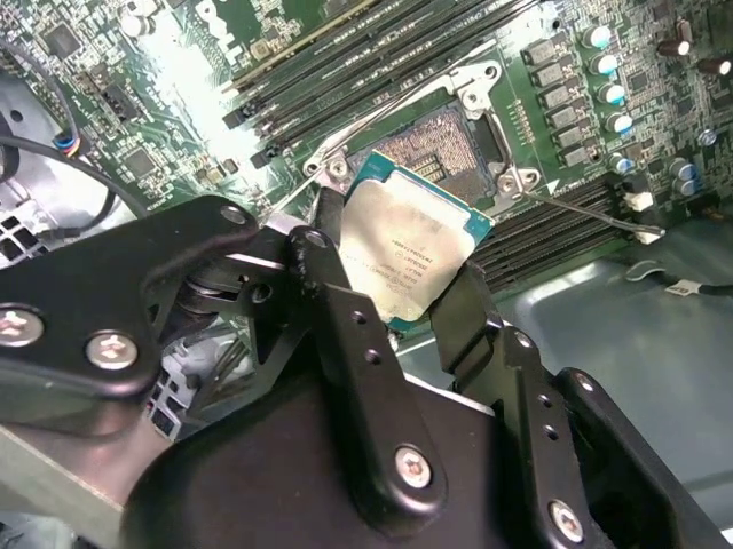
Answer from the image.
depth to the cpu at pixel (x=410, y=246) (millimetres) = 144
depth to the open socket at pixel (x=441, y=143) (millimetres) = 219
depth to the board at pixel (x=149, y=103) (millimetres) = 214
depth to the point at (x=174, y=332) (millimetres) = 96
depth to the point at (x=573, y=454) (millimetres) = 83
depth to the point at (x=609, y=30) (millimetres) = 194
